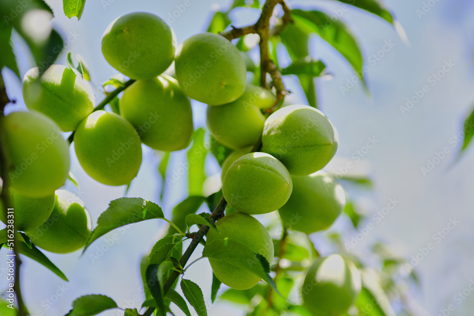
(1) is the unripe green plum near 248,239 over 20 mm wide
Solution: Yes.
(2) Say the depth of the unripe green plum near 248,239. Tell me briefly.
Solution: That's 307 mm.
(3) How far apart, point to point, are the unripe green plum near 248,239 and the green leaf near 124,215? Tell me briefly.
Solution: About 65 mm, straight-line.
